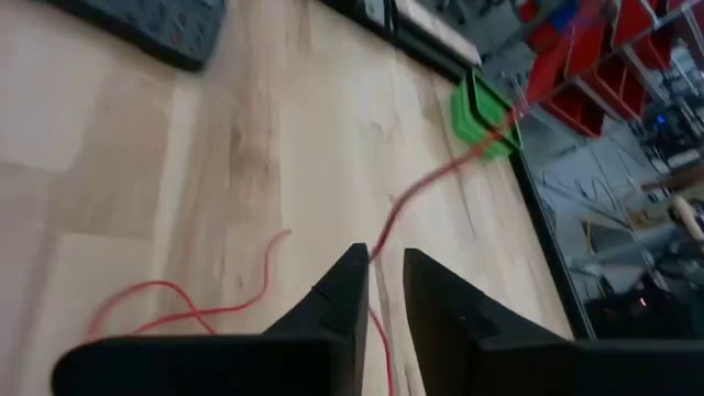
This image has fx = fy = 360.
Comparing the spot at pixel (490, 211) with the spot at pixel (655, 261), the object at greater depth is the spot at pixel (655, 261).
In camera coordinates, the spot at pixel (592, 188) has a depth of 3.65 m.
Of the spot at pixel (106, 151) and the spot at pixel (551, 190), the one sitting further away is the spot at pixel (551, 190).
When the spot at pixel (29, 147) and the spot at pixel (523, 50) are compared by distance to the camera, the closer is the spot at pixel (29, 147).
